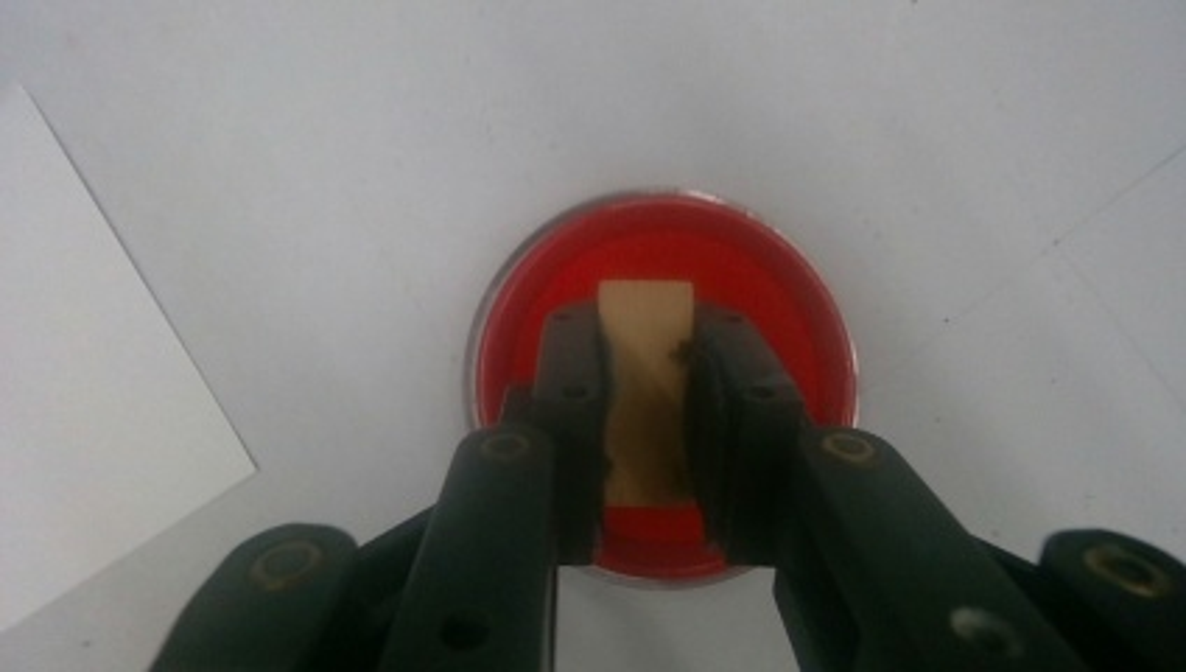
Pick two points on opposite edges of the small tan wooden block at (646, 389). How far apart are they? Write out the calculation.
True size ≈ 3.7 cm
Edges: (646, 281), (646, 508)
Size in the image = 508 − 281 = 227 px
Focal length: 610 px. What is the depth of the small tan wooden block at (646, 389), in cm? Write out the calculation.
Depth = focal length × true size ÷ size in the image = 610 × 3.7 ÷ 227 = 9.9 cm
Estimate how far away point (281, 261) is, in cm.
13.2
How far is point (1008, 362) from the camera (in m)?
0.141
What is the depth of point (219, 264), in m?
0.131
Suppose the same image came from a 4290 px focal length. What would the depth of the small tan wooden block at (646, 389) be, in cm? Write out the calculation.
Depth = focal length × true size ÷ size in the image = 4290 × 3.7 ÷ 227 = 69.9 cm
